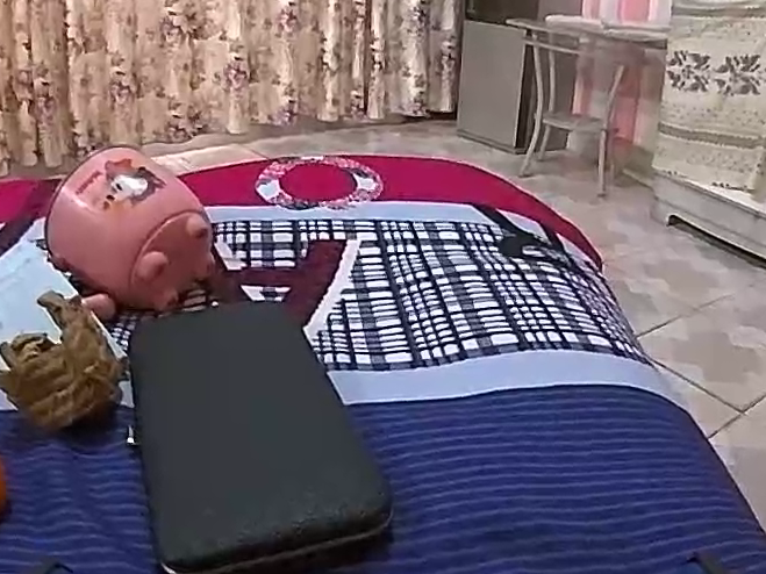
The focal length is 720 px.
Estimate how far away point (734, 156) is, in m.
1.755
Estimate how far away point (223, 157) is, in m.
2.458
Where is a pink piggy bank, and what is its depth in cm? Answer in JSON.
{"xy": [126, 220], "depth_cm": 34.1}
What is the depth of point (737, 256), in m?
1.859
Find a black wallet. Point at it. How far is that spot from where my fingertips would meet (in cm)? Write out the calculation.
Where the fingertips would meet: at (377, 549), depth ≈ 12.9 cm
Black wallet: at (262, 478), depth ≈ 24.2 cm
Forward = object depth − fingertip depth = 24.2 − 12.9 = 11.3 cm
Right of the fingertips ≈ -3.9 cm
Down from the fingertips ≈ 0.7 cm
Distance = √(forward² + right² + down²) = √(11.3² + (-3.9)² + 0.7²) = 12.0 cm
